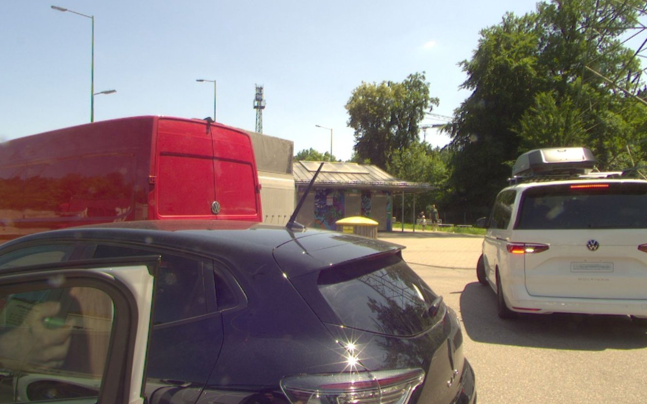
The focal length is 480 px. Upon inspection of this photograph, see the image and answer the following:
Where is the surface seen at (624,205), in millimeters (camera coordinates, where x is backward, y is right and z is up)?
(-5790, 3515, -37)

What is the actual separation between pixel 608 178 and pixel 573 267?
7.60 feet

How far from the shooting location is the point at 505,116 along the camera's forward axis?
5350 cm

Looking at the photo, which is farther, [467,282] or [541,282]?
[467,282]

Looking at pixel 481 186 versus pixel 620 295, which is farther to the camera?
pixel 481 186

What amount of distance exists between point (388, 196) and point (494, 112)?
27697 mm

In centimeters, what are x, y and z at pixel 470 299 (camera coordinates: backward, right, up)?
(-842, 255, -163)

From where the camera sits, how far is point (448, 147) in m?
56.6

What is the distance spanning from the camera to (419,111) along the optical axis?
64224mm

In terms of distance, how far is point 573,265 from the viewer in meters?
5.86

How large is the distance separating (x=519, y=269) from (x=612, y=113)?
5424cm

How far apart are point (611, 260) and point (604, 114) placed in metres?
53.7

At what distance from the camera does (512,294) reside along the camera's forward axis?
6142 mm

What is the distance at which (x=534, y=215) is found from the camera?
6.07 meters

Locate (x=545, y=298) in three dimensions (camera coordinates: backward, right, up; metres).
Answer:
(-5.91, 2.67, -1.13)

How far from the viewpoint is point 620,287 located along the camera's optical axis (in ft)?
18.7

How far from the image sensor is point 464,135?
51978 mm

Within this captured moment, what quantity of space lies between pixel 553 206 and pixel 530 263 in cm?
72

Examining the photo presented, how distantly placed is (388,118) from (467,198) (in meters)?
20.3

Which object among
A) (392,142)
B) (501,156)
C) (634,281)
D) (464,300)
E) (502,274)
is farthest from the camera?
(392,142)

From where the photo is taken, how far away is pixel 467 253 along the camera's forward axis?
17417 millimetres

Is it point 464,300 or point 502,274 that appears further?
point 464,300

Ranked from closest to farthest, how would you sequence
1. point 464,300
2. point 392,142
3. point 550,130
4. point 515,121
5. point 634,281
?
point 634,281, point 464,300, point 550,130, point 515,121, point 392,142
